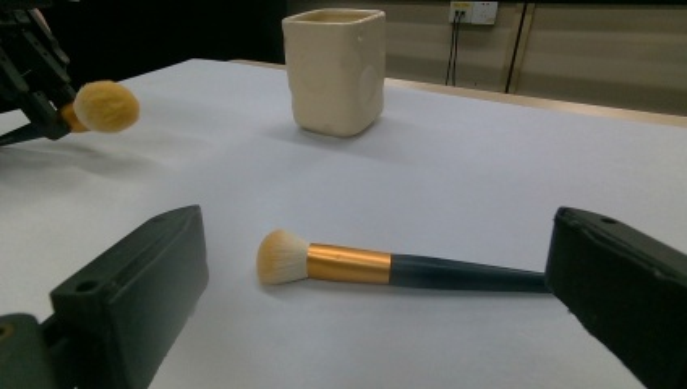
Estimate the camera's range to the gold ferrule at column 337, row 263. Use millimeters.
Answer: 195 millimeters
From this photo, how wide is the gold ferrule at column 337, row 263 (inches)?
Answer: 0.7 inches
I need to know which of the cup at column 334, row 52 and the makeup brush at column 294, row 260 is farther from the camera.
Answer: the cup
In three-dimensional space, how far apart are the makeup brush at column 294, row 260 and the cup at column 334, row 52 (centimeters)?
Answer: 19.6 centimeters
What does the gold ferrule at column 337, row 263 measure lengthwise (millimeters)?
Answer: 45 millimeters
